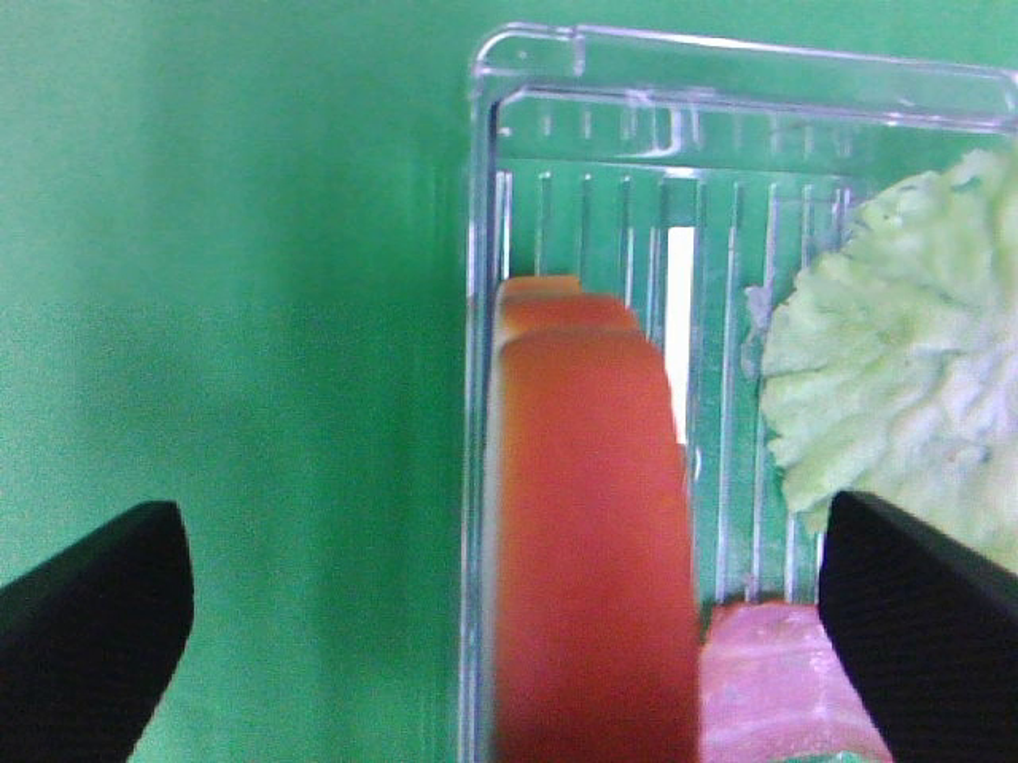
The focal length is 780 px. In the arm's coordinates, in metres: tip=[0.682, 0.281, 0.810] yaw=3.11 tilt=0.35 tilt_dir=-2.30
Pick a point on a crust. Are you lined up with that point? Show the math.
Crust: at (590, 525)
Spot straight below the gripper: (505, 552)
Offset right in the image ≈ -0.003 m
Offset up in the image ≈ 0.018 m
Image right, in the arm's axes = (cos(yaw), sin(yaw)) = (cos(3.11), sin(3.11)) = (-1.000, 0.032)
Image up, in the arm's axes = (-sin(yaw), cos(yaw)) = (-0.032, -1.000)
Move = offset right × image right + offset up × image up = -0.003 × (-1.000, 0.032) + 0.018 × (-0.032, -1.000) = (0.002, -0.018) m
Target = tip + move = (0.682, 0.281) + (0.002, -0.018) = (0.684, 0.263) m
Distance to move = √(0.002² + (-0.018)²) = 0.018 m
Lined up (within 0.02 m)? 0.018 < 0.02, so yes
